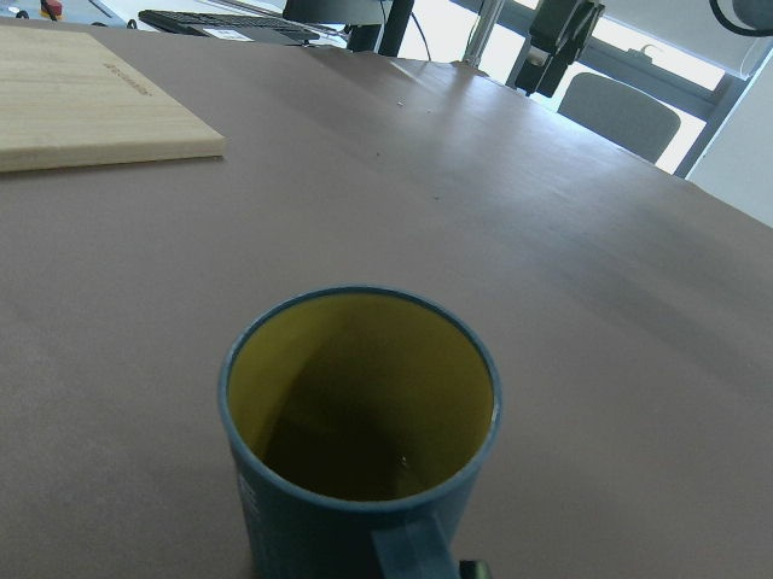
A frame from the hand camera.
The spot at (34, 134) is 1.6 cm above the table.
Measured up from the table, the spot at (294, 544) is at 7.6 cm.
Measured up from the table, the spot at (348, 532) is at 9.4 cm.
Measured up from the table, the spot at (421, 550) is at 10.1 cm.
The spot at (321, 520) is 9.5 cm above the table.
